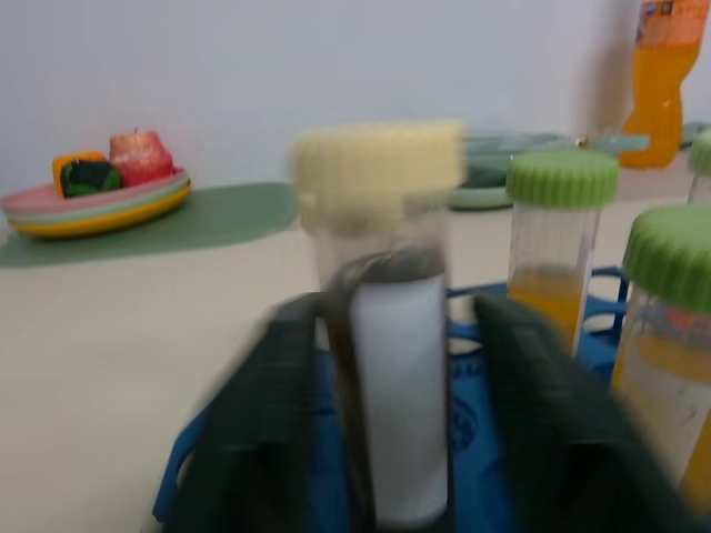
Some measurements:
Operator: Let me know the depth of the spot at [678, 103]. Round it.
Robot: It's about 49 centimeters away.
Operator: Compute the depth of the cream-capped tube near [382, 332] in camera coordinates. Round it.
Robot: Around 9 centimeters.
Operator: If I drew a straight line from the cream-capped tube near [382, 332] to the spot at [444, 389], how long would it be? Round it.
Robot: Around 2 centimeters.
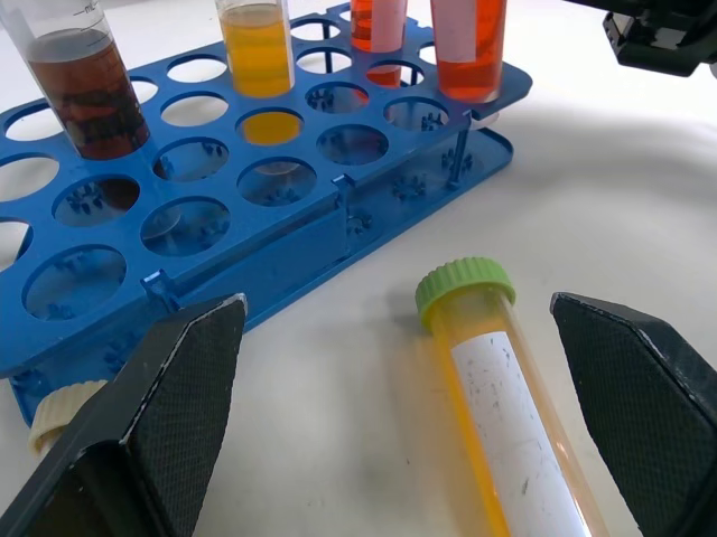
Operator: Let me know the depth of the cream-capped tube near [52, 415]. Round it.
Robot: It's about 11 centimeters away.
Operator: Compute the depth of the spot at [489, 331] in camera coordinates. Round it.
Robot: Around 14 centimeters.
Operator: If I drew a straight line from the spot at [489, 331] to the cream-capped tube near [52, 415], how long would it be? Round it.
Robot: Around 13 centimeters.
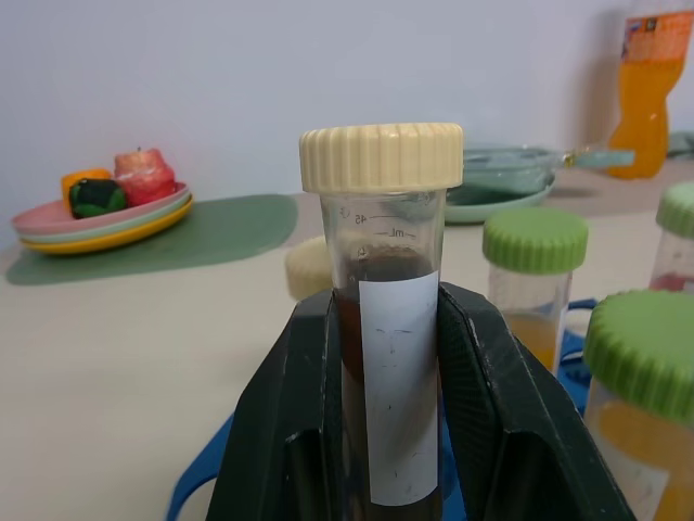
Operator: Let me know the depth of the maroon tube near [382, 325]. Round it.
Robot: It's about 8 centimeters away.
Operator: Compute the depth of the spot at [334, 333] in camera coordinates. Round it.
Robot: Around 8 centimeters.
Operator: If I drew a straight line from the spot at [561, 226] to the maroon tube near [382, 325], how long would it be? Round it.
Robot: Around 9 centimeters.
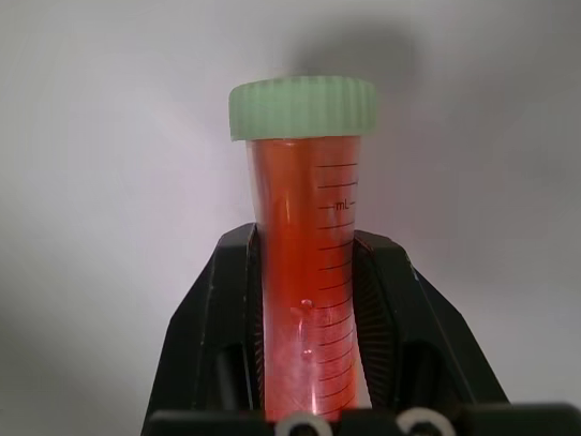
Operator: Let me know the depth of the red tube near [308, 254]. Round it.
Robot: It's about 9 centimeters away.
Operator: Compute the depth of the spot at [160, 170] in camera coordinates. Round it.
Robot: Around 13 centimeters.
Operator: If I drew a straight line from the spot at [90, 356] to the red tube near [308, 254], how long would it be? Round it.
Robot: Around 10 centimeters.
